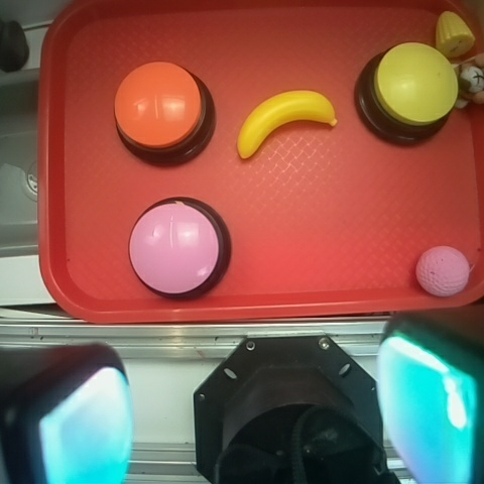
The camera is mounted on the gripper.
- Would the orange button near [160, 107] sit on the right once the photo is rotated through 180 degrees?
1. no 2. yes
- 2
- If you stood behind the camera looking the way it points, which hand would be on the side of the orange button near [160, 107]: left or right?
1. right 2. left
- 2
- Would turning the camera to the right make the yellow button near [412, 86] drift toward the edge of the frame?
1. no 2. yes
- 1
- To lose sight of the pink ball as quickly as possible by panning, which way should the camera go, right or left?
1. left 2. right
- 1
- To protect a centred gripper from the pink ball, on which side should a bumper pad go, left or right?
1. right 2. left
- 1
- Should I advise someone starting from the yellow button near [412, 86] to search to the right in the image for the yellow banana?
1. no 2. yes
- 1
